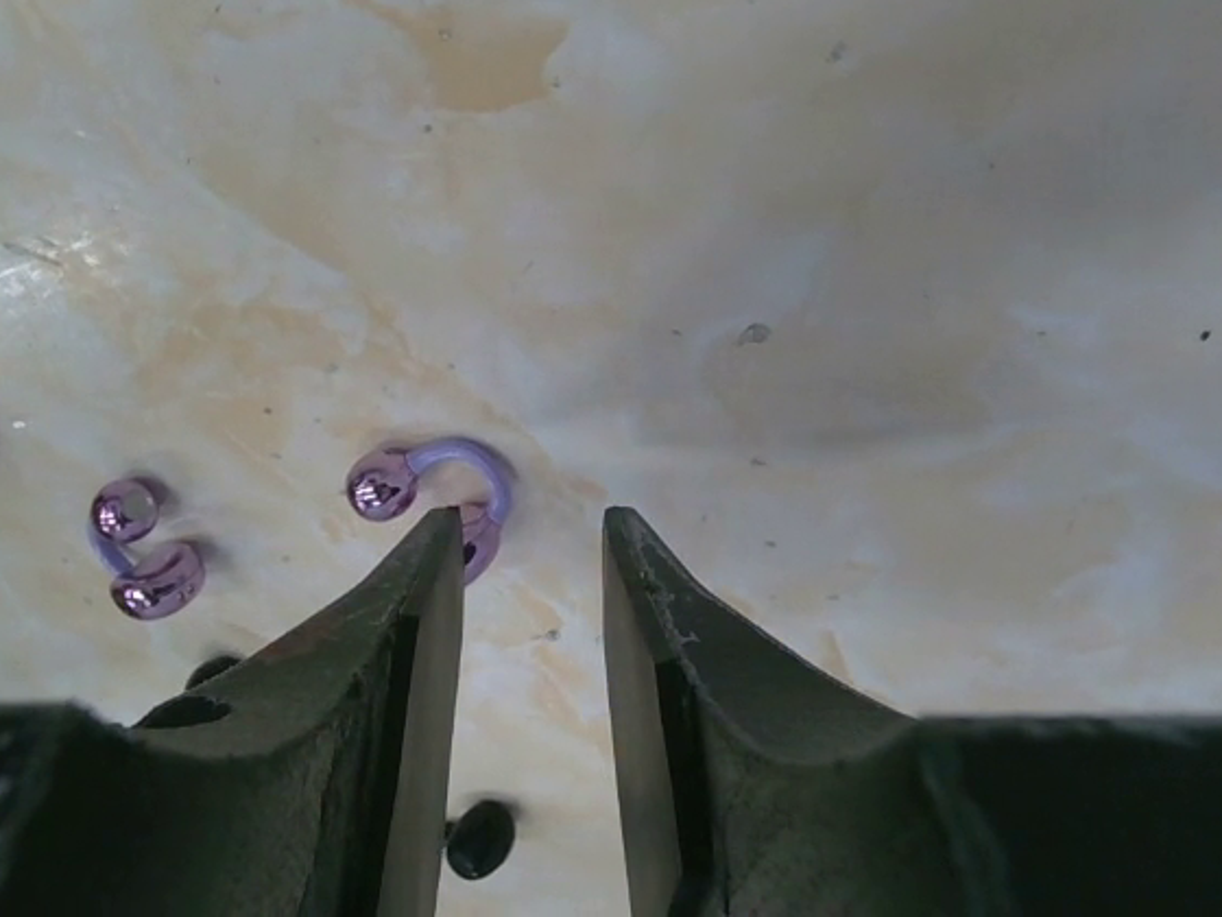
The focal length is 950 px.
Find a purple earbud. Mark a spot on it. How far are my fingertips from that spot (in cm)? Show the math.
Where the fingertips would meet: pixel (531, 530), depth ≈ 14.9 cm
Purple earbud: pixel (153, 588), depth ≈ 18.8 cm
Ahead = object depth − fingertip depth = 18.8 − 14.9 = 3.9 cm
Right of the fingertips ≈ -7.7 cm
Down from the fingertips ≈ 1.7 cm
Distance = √(ahead² + right² + down²) = √(3.9² + (-7.7)² + 1.7²) = 8.8 cm
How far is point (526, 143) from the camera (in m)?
0.136
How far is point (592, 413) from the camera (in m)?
0.163
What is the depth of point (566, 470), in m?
0.171
